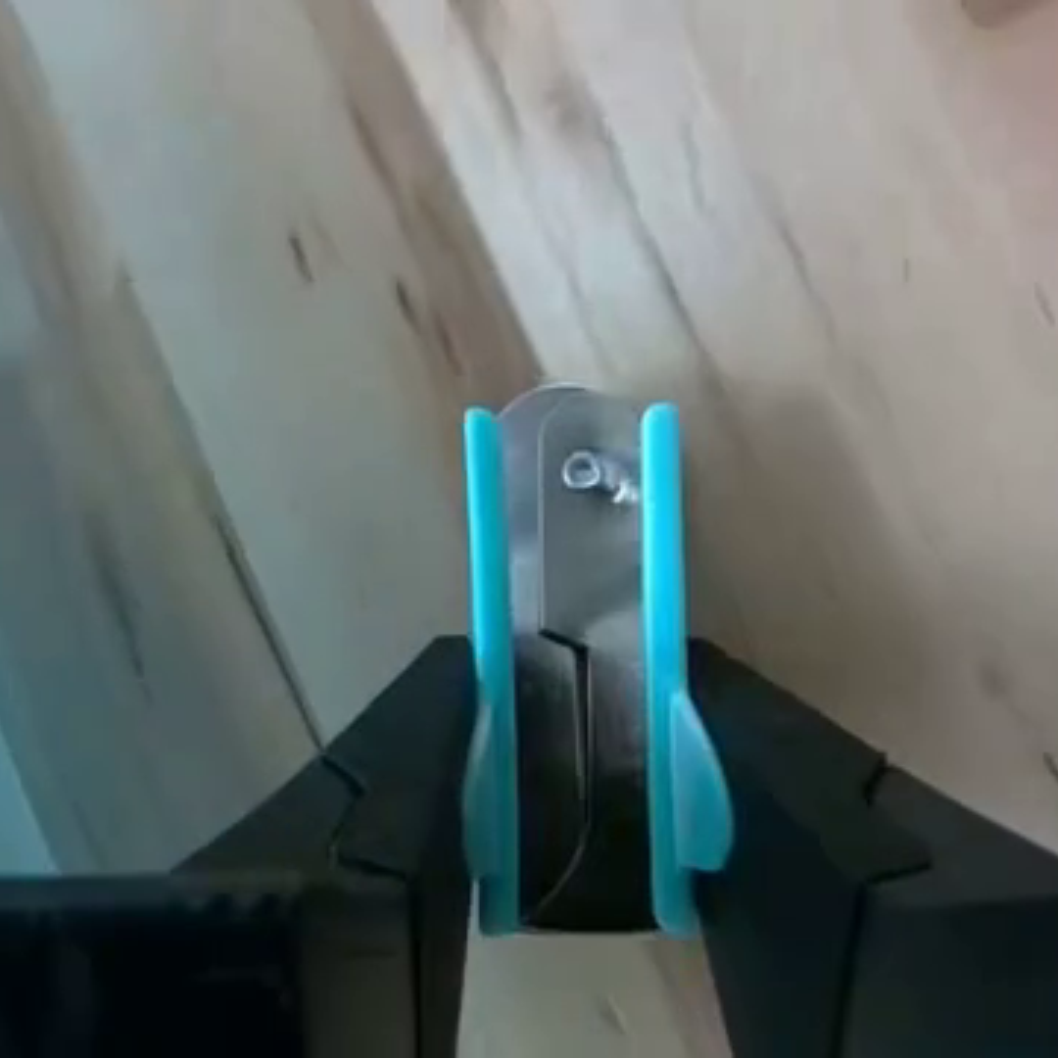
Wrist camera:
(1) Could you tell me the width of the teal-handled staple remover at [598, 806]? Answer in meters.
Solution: 0.020
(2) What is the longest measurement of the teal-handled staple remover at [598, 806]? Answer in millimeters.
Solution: 54
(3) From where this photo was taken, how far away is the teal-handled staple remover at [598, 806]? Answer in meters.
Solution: 0.095
